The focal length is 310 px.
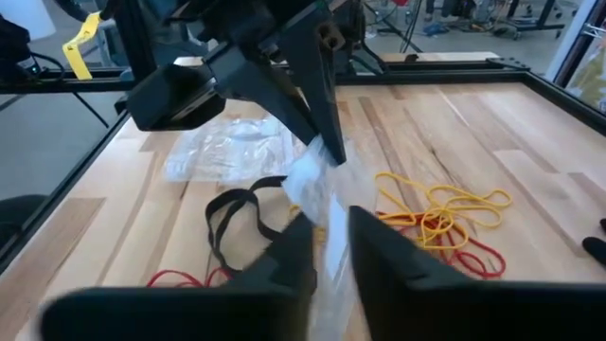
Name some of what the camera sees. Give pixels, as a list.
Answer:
- black band (225, 219)

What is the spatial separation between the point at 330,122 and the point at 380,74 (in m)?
0.462

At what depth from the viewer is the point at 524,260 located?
0.280 meters

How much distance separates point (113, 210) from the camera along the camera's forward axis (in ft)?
1.096

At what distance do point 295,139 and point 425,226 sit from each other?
0.688 ft

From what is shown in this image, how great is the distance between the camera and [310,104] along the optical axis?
17.2cm

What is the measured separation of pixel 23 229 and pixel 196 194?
0.173 m

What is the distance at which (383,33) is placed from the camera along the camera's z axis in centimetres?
360.9

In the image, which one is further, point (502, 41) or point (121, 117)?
point (502, 41)

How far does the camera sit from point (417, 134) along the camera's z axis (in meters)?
0.451

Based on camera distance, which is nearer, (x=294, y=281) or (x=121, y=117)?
(x=294, y=281)

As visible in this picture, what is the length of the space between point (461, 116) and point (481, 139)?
0.224ft

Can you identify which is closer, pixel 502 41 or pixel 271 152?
pixel 271 152

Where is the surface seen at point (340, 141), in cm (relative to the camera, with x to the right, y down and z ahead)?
(2.3, -1.7, 17.8)

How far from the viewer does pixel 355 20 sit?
516 millimetres

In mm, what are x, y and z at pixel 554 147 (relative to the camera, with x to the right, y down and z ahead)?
(354, -32, 424)

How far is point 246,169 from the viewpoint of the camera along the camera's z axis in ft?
1.265

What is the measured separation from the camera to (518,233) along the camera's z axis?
1.002ft
